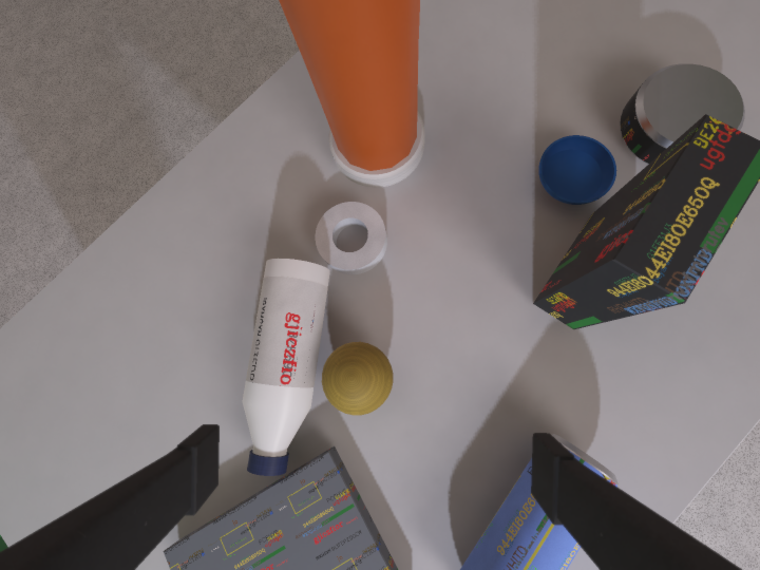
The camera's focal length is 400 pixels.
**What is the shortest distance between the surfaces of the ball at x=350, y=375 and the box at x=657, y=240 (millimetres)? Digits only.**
131

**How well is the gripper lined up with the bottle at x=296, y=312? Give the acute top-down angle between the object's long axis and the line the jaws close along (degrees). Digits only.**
85

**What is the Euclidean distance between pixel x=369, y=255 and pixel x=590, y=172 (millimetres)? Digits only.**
212

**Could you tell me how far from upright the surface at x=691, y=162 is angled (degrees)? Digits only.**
90

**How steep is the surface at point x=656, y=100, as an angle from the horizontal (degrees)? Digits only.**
0

